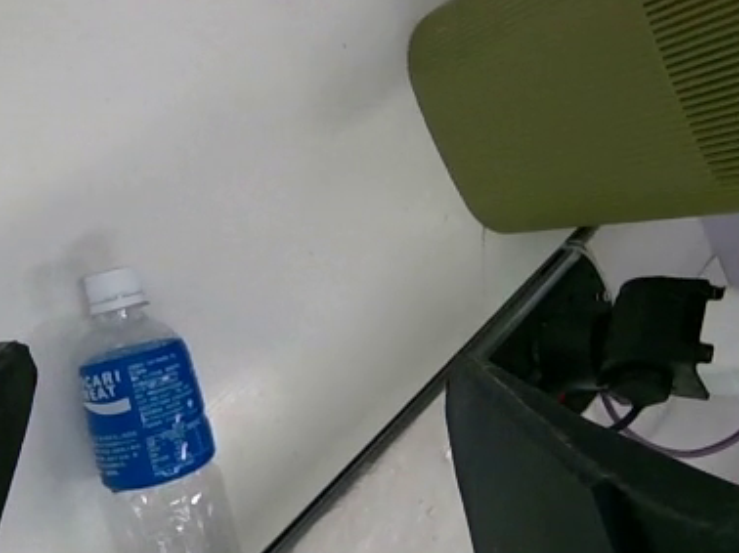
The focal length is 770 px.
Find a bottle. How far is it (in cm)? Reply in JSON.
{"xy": [174, 532], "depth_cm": 44.5}
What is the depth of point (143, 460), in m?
0.393
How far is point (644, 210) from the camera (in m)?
0.527
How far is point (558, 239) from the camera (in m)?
0.687
